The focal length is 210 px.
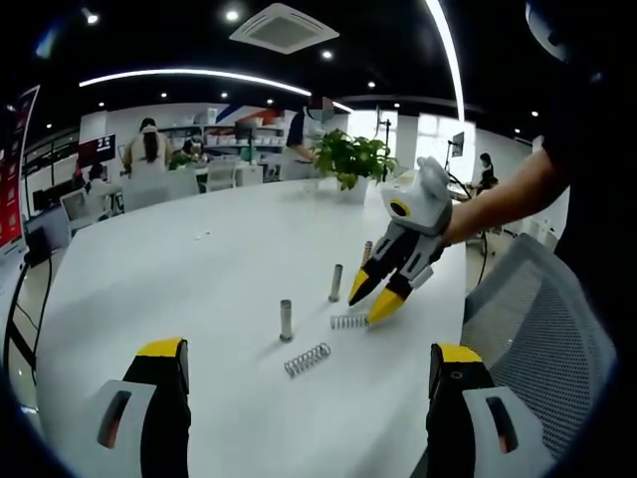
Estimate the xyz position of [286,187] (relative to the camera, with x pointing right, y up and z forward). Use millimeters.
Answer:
(-168, 349, 1204)

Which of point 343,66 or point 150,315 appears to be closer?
point 150,315

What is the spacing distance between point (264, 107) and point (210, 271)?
227.73 inches

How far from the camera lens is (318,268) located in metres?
0.386

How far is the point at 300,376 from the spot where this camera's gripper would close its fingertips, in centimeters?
10.1

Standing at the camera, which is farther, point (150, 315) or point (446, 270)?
point (446, 270)

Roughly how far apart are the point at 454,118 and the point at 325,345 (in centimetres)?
569.2

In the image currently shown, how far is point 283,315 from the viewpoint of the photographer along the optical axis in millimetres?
211

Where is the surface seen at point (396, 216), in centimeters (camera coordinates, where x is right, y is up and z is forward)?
(10.0, 3.7, 24.3)

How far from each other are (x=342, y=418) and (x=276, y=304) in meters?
0.181

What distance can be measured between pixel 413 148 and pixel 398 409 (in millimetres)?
5586

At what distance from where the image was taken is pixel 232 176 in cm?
280.3

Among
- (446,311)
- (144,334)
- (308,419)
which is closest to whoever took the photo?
(308,419)

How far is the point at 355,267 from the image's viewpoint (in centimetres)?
39.5

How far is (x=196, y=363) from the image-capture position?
0.580ft

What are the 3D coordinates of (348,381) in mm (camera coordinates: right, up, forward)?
(34, -136, 180)

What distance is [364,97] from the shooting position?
4.284 m

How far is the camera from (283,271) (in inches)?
14.49

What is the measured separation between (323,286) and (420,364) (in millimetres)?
192

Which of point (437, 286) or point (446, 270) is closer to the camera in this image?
point (437, 286)

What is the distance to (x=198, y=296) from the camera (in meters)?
0.282

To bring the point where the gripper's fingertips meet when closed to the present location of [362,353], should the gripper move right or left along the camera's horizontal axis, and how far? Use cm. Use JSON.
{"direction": "right", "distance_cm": 5.1}

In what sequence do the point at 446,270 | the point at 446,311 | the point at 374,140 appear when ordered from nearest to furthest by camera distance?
the point at 446,311 < the point at 446,270 < the point at 374,140

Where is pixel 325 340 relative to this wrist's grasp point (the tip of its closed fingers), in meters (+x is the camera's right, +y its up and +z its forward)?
(0.010, -0.051, 0.117)

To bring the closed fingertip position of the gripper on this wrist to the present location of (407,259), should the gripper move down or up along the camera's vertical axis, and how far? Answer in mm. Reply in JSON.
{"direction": "up", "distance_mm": 43}

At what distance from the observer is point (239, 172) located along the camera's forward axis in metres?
2.855

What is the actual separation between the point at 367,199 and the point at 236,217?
0.648m
